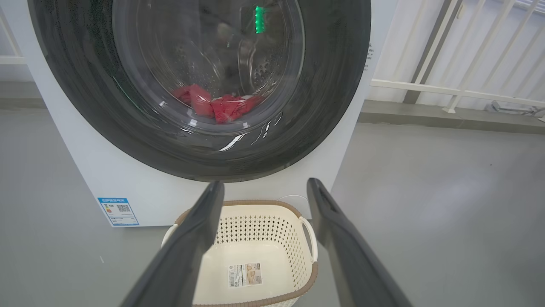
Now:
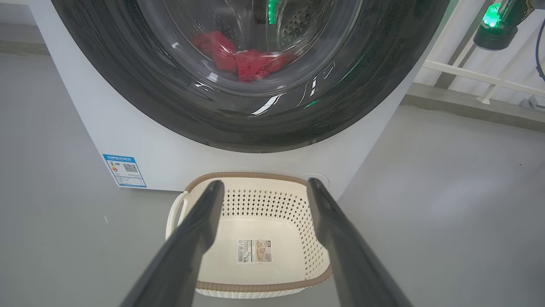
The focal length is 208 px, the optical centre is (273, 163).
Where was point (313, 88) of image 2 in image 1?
[277, 122]
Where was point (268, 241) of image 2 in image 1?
[257, 264]
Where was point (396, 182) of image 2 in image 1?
[376, 195]
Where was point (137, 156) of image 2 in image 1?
[128, 196]
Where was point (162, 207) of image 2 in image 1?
[154, 241]
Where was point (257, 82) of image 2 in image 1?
[231, 123]
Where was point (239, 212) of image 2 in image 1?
[228, 239]
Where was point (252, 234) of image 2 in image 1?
[242, 259]
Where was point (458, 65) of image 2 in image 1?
[420, 82]
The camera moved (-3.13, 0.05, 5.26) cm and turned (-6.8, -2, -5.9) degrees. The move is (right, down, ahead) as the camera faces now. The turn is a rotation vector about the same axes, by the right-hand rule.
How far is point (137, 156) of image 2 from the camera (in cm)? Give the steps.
In image 1: (128, 196)
Lens distortion: small
Without the rotation = (128, 196) rotated by (6.8, 2, 5.9) degrees = (138, 156)
Parallax in x = 138 - 137 = 1 px, too small to triangulate
Estimated depth ~ 42.8 cm
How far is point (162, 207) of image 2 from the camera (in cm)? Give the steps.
In image 1: (154, 241)
Lens distortion: small
Without the rotation = (154, 241) rotated by (6.8, 2, 5.9) degrees = (161, 201)
Parallax in y = 201 - 207 = -6 px, too small to triangulate
Estimated depth ~ 48.6 cm
